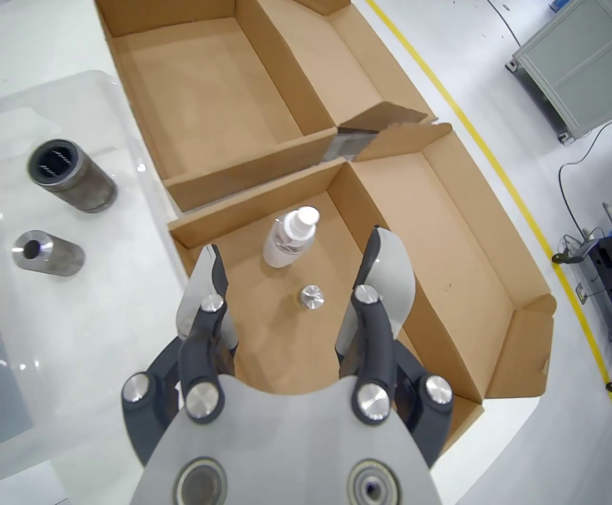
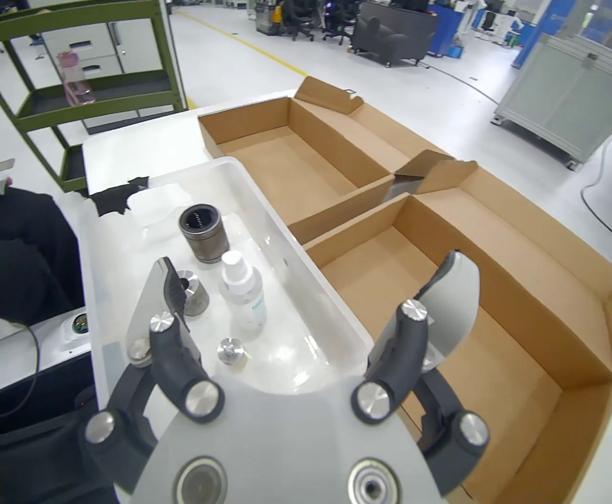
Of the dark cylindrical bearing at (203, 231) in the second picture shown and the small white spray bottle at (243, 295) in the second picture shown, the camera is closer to the small white spray bottle.
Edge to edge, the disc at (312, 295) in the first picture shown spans 0.027 metres.
